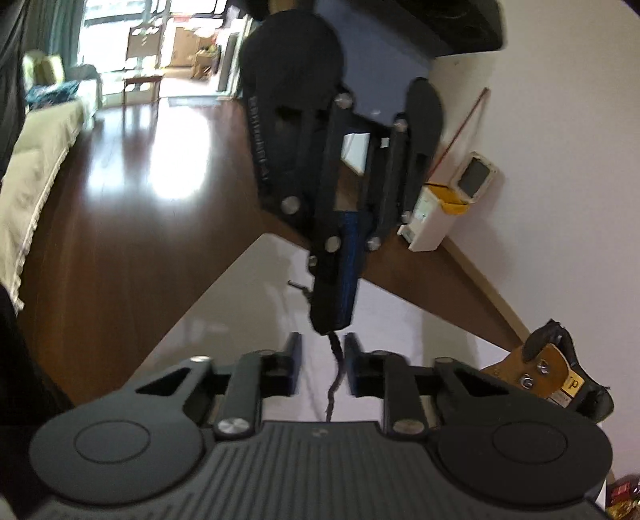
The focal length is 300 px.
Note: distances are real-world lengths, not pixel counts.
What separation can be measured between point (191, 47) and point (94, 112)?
231.6cm

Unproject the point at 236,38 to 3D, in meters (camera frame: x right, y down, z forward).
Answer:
(-1.105, -3.138, 2.920)

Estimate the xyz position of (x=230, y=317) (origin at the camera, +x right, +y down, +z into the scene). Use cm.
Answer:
(-11.8, 5.8, 37.8)

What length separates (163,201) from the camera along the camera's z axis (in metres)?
1.549

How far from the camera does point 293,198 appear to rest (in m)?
0.126

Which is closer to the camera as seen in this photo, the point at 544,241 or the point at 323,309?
the point at 323,309

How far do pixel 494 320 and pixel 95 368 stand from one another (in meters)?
2.046

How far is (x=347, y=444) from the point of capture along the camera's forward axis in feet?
0.175

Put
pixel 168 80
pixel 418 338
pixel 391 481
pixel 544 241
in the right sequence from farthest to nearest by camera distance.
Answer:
pixel 168 80, pixel 544 241, pixel 418 338, pixel 391 481

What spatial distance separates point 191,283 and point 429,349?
1083 mm

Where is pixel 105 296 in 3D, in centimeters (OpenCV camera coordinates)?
(-91.1, 9.9, 102.3)

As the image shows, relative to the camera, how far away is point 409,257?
69.02 inches

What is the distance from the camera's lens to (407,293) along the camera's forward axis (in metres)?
1.524

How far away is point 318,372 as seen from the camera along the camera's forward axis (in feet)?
1.174

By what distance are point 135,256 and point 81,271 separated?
29.4cm

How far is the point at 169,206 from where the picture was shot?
5.015ft

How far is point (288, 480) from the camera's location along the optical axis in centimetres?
4.4

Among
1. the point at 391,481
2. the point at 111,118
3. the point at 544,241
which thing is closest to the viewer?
the point at 391,481

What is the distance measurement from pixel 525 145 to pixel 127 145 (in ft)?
9.426

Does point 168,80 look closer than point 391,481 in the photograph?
No

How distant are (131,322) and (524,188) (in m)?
2.057

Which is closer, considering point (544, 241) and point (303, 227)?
point (303, 227)

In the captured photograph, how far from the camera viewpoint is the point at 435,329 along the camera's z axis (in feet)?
1.497
